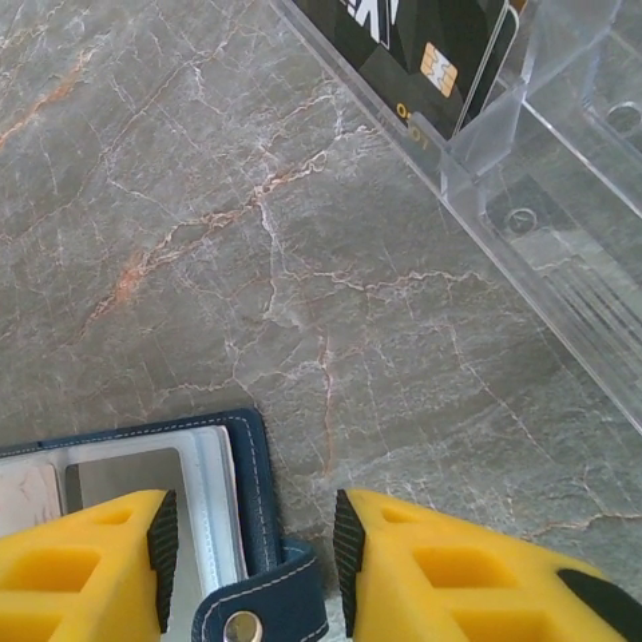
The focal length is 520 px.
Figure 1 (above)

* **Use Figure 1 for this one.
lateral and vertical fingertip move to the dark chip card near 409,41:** Right: 3.7 cm, up: 7.8 cm
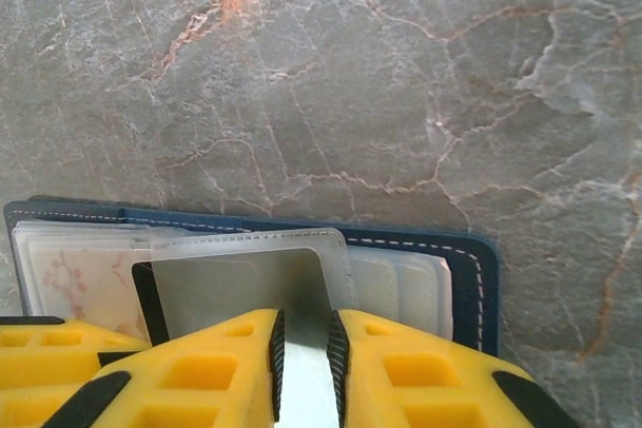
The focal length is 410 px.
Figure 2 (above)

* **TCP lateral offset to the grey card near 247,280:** Left: 1.5 cm
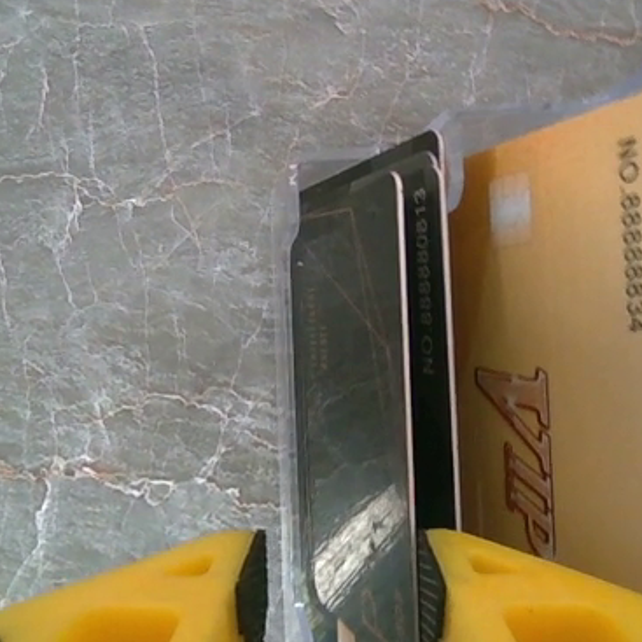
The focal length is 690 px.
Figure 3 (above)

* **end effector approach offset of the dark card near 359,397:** 2.3 cm
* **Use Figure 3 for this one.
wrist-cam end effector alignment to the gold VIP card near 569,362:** Right: 3.1 cm, up: 2.4 cm
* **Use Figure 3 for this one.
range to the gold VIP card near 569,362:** 9.4 cm
